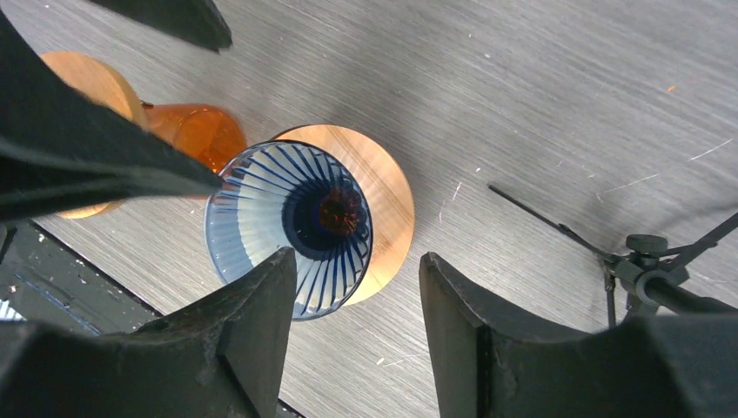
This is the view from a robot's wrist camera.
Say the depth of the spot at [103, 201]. 13.0cm.
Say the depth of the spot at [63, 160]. 9.2cm.
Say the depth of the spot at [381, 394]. 35.4cm.
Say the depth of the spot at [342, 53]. 32.6cm.
